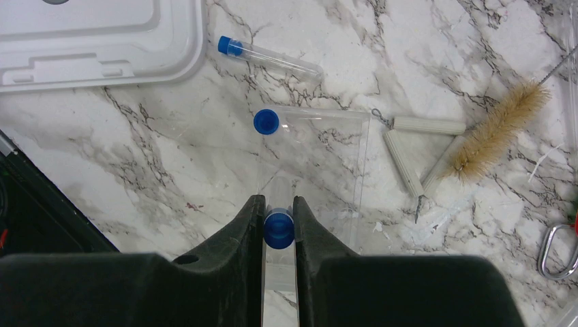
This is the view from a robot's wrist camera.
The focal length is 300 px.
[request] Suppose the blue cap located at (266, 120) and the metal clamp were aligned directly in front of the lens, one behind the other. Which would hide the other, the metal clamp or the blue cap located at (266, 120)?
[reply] the blue cap
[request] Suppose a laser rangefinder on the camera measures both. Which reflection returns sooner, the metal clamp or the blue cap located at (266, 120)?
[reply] the blue cap
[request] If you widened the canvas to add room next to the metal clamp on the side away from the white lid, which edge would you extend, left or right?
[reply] right
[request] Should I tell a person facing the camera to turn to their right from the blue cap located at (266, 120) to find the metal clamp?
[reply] no
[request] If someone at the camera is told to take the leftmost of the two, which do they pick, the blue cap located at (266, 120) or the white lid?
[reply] the white lid
